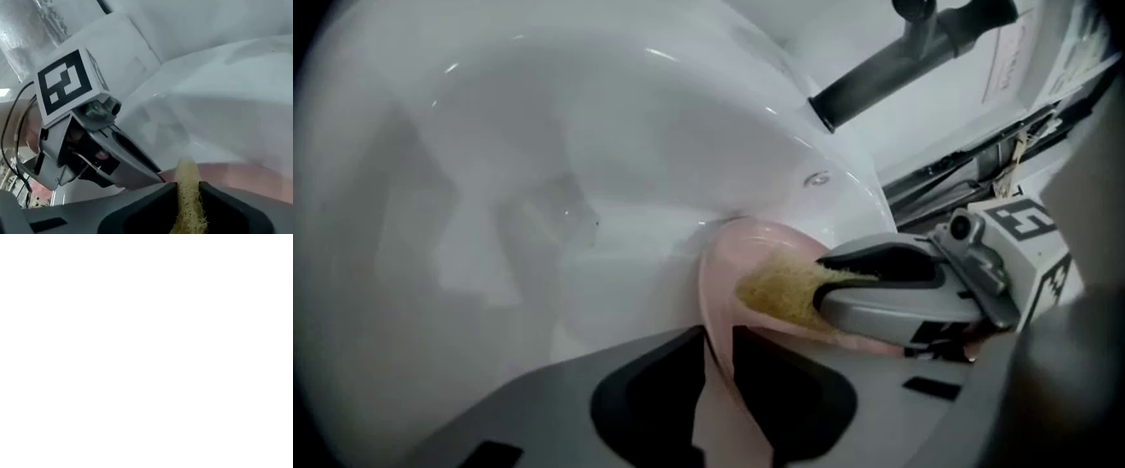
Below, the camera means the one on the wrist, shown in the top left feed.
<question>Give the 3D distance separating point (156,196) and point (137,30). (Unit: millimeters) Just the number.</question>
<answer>439</answer>
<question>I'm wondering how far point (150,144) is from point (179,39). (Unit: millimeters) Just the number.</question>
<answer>256</answer>
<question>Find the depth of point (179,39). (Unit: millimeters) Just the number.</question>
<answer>279</answer>
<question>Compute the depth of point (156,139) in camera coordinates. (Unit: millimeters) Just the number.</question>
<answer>277</answer>
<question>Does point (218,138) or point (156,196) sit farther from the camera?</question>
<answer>point (218,138)</answer>
